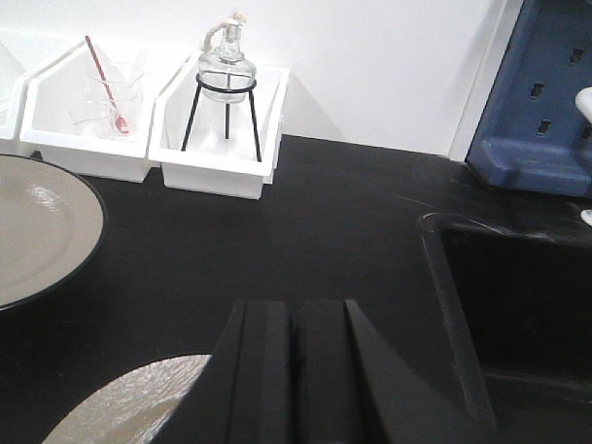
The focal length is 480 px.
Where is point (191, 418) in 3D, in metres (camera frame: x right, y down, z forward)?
(-0.016, 0.030, 0.076)

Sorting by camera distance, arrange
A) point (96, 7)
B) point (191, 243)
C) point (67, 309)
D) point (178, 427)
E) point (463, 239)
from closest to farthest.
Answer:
point (178, 427), point (67, 309), point (191, 243), point (463, 239), point (96, 7)

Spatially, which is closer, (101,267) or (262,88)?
(101,267)

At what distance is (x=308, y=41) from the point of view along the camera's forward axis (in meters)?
0.73

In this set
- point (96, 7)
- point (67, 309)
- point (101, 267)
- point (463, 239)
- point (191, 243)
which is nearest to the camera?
point (67, 309)

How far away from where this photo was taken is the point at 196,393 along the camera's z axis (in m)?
0.08

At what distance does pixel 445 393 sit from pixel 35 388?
346 mm

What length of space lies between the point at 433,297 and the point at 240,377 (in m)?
0.48

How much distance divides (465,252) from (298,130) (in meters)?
0.34

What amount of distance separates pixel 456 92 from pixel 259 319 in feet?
2.43

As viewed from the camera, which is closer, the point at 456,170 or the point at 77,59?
the point at 77,59

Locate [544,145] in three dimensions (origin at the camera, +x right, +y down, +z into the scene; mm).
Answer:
(394, -122, 770)

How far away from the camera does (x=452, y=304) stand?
1.747ft

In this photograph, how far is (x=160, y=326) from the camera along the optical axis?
0.46 m

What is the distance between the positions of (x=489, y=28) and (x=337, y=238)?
0.39 m

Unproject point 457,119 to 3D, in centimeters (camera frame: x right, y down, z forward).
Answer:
(26.2, -16.6, 78.6)

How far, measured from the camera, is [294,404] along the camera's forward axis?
0.08 meters

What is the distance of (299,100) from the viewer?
78.6 cm

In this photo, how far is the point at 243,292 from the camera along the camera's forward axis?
0.51 m

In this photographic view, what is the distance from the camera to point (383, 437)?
71 mm

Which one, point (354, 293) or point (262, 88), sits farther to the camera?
point (262, 88)

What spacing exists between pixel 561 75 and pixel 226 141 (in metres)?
0.51

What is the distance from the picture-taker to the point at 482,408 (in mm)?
431
